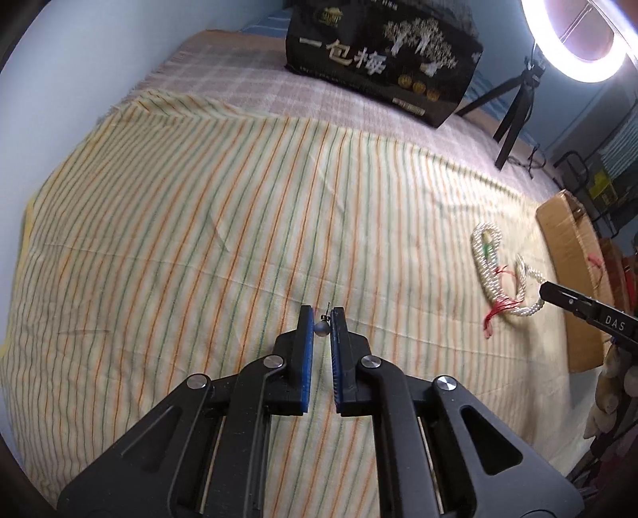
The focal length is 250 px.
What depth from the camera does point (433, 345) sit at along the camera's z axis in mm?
150

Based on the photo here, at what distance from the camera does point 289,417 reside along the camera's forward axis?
0.113m

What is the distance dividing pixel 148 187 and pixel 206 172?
0.047 metres

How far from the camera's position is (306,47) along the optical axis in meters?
0.226

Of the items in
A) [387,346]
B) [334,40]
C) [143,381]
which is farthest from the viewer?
[334,40]

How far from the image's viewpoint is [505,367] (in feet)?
0.503

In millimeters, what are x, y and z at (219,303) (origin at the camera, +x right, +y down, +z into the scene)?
(-57, 29, 129)

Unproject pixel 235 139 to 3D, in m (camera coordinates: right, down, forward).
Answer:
(-0.070, -0.092, 0.179)

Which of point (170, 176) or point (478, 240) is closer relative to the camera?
point (170, 176)

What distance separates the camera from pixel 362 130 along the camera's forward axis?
0.228 m

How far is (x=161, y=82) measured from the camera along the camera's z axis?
205mm

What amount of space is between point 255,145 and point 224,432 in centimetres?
19.1

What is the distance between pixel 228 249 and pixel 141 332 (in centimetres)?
7.6

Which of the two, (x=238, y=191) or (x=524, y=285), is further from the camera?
(x=524, y=285)

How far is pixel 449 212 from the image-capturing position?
0.677 feet

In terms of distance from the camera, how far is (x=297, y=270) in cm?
14.9

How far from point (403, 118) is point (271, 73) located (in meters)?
0.177
